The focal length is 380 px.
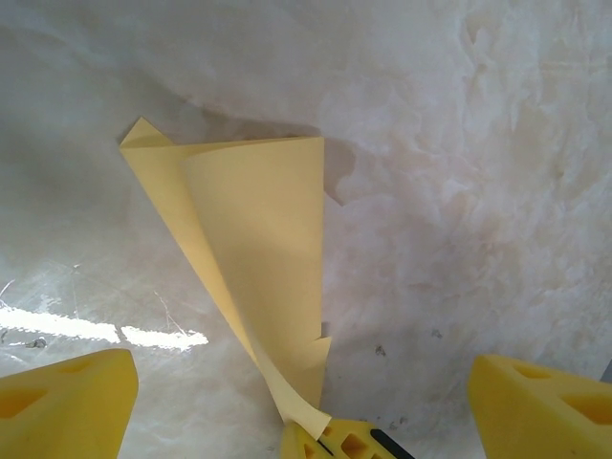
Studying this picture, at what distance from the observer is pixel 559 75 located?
0.242 metres

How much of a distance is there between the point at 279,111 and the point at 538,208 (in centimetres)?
23.3

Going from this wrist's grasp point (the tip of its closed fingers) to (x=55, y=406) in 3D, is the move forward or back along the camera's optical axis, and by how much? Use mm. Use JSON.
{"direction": "back", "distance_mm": 28}

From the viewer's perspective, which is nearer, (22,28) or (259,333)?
(22,28)

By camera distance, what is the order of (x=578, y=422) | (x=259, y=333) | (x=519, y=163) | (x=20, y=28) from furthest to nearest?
1. (x=519, y=163)
2. (x=259, y=333)
3. (x=20, y=28)
4. (x=578, y=422)

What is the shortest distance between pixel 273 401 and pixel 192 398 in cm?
3.9

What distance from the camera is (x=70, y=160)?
0.118 meters

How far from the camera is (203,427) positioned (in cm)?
18.0

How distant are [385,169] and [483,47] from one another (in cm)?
8.7

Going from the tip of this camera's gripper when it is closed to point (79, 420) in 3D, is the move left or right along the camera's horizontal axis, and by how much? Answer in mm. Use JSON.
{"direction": "left", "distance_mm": 43}

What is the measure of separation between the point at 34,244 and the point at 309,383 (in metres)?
0.147

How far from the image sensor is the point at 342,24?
15.2 cm

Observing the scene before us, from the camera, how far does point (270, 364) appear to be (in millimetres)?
180

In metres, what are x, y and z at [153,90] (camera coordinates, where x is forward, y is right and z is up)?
(0.124, -0.049, 0.047)

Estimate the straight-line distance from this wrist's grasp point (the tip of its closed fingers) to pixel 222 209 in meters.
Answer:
0.076

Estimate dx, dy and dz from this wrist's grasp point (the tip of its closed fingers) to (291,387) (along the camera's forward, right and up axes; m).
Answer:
(0.093, -0.005, -0.043)

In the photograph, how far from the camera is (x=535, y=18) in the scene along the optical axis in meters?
0.213

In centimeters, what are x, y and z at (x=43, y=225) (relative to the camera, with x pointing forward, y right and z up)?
(12.0, -8.2, 0.2)

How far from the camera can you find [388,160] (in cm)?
18.8

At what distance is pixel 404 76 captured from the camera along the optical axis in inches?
6.97

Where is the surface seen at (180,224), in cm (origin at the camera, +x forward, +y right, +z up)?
(14.3, -4.5, 0.3)

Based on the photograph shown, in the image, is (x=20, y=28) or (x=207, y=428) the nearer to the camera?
(x=20, y=28)

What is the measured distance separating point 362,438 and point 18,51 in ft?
0.640

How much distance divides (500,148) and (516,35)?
63 millimetres

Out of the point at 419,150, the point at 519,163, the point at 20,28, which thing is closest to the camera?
the point at 20,28

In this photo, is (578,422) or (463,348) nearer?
(578,422)

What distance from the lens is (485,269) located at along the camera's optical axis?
0.269 metres
